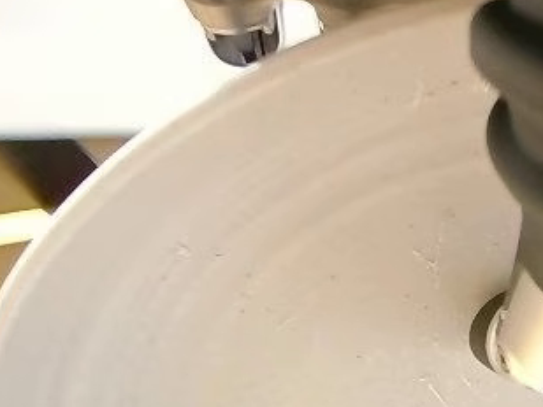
depth from camera for the spot at pixel (456,299)
In millimetres, please. Tell me briefly.
Close to 121 millimeters.
Can you tell how far the spot at pixel (340,197) is from the camera? In millimetres, please. Tell me briefly.
100 millimeters or so.
Compute the depth of the spot at pixel (271,325) in camera coordinates. In millimetres, please. Tell me briefly.
123 millimeters.
From this vantage point, how far off is the spot at pixel (222,186)? In millimetres, please. Answer in a sentence.
The depth is 98 millimeters.
What's the z-distance of the spot at pixel (343,86) from the camera? In millimetres, please. Answer in a sentence.
The camera is 83 millimeters from the spot at pixel (343,86).
